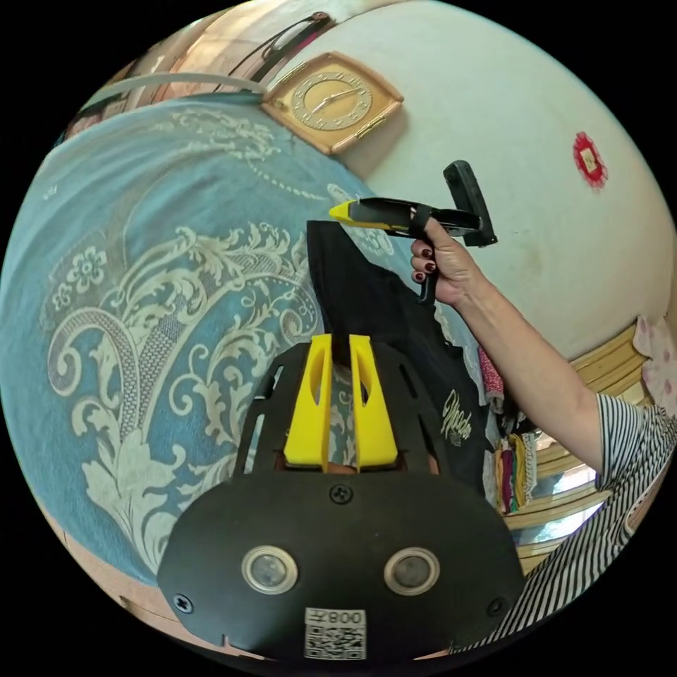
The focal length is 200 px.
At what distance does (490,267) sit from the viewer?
0.726m

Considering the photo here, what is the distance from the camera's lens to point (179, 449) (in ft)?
0.275

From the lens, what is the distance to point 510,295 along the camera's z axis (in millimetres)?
789

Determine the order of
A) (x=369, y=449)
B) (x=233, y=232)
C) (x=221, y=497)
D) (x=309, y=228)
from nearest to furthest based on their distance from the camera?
(x=221, y=497) → (x=369, y=449) → (x=233, y=232) → (x=309, y=228)

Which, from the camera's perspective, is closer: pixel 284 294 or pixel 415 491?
pixel 415 491

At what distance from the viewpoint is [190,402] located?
3.92 inches

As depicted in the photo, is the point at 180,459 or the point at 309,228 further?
the point at 309,228

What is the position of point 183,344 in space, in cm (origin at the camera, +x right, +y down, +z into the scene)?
(-10.6, 0.0, 10.7)

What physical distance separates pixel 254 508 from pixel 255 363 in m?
0.114

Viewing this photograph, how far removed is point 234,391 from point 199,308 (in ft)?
0.219

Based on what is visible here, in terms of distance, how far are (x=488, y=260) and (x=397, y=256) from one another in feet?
1.911

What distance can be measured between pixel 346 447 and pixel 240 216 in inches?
10.60

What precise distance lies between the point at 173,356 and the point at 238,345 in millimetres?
48

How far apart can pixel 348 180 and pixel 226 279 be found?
1.849 feet

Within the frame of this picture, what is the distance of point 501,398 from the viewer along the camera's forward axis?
730 mm

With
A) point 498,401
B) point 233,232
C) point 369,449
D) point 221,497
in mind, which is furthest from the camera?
point 498,401

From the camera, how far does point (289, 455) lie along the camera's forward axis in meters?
0.062

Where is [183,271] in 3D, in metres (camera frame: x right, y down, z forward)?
(-0.125, -0.058, 0.119)

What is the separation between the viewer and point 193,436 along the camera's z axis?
9.3 centimetres

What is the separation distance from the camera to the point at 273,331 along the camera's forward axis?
6.45 inches

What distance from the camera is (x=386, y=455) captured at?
0.062 meters

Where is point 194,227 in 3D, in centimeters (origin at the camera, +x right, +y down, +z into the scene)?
(-13.7, -10.9, 13.4)

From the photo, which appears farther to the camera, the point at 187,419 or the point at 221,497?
the point at 187,419
